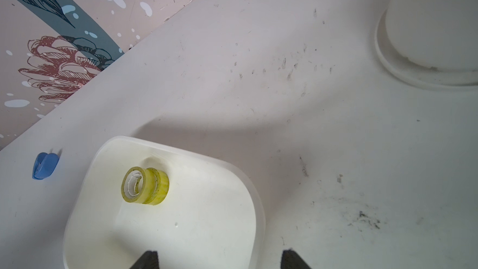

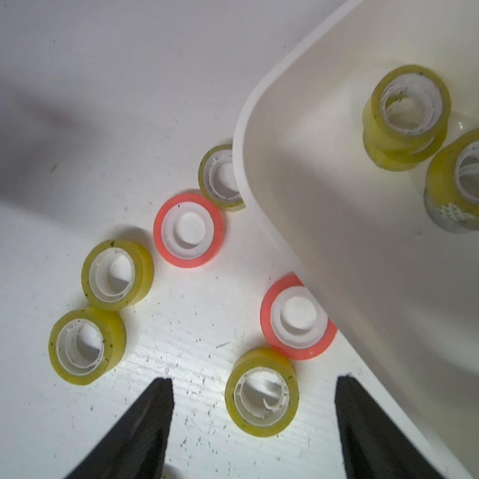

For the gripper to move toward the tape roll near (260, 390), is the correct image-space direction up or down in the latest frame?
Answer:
Down.
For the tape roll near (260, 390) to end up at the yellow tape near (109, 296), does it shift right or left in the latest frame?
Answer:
Left.
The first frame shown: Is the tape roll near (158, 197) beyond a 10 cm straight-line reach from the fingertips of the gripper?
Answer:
Yes.
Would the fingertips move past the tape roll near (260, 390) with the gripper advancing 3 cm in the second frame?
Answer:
No.
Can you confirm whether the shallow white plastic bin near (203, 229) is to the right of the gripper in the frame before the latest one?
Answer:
No.
